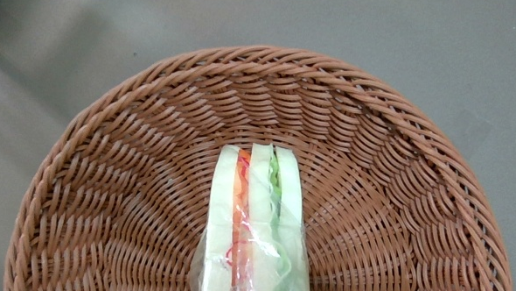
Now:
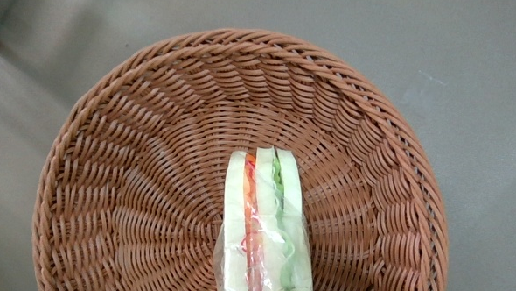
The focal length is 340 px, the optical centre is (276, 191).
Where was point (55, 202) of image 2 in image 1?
[38, 234]
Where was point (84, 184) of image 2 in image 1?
[74, 213]
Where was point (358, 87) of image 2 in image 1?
[413, 123]
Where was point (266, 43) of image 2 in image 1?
[310, 66]
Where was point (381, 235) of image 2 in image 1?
[421, 288]
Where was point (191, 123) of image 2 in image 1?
[208, 148]
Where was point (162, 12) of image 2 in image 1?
[178, 20]
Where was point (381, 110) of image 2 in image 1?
[440, 152]
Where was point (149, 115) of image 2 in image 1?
[160, 136]
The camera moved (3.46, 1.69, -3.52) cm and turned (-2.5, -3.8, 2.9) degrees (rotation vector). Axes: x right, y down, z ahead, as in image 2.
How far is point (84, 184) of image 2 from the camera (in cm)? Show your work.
Match in image 1: (74, 213)
Lens distortion: small
With the camera's turn undone = (74, 213) rotated by (2.5, 3.8, -2.9) degrees = (105, 207)
Shift in y = 207 - 184 = 23 px
Pixels from centre = 207 - 191 = 16 px
Depth = (focal length * move down - pixels from centre * move ahead) / shift = (340 * 1.69 - 16 * (-3.52)) / 23 = (574.6 - (-56.32)) / 23 = 630.92 / 23 = 27.4 cm
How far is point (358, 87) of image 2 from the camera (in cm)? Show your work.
Match in image 1: (413, 123)
Lens distortion: small
With the camera's turn undone = (413, 123) rotated by (2.5, 3.8, -2.9) degrees = (437, 97)
Shift in x = 437 - 358 = 79 px
Pixels from centre = 437 - 276 = 161 px
Depth = (focal length * move right - pixels from centre * move ahead) / shift = (340 * 3.46 - 161 * (-3.52)) / 79 = (1176.4 - (-566.72)) / 79 = 1743.12 / 79 = 22.1 cm
